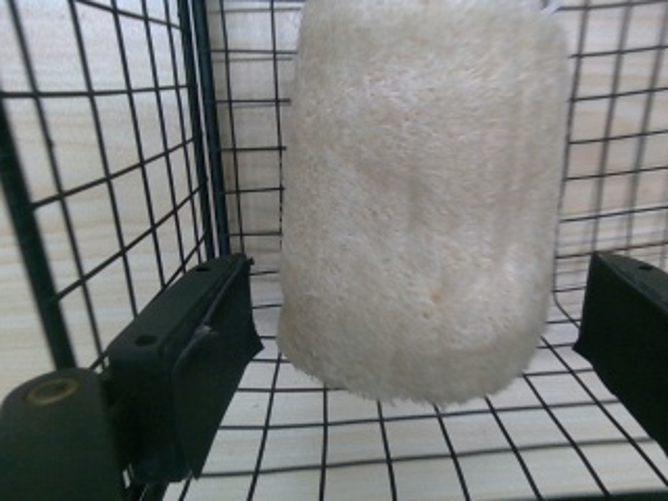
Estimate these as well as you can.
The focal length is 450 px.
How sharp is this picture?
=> The picture is somewhat soft and blurry.
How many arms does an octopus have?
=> An octopus has eight arms.
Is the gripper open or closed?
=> Open, jaws wide apart
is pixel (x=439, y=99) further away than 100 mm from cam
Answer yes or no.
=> No
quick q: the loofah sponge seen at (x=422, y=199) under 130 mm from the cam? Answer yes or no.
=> Yes
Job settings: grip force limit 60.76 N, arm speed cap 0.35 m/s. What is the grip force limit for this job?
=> The grip force limit is 60.76 N.
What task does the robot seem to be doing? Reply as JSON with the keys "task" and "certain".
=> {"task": "picking up or placing a loofah in a wire basket", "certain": false}
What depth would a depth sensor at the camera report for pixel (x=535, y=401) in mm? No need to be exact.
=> 171
